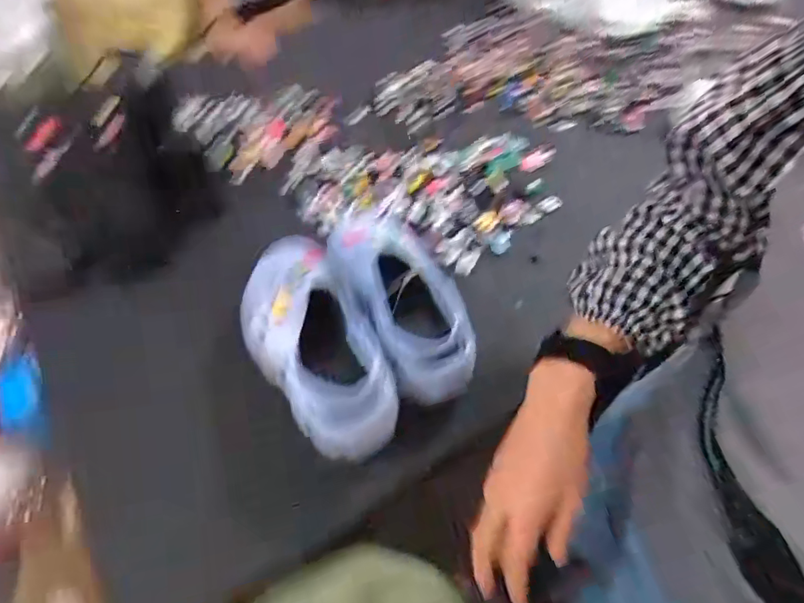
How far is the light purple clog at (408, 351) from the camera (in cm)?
58.6
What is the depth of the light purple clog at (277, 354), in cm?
52.5
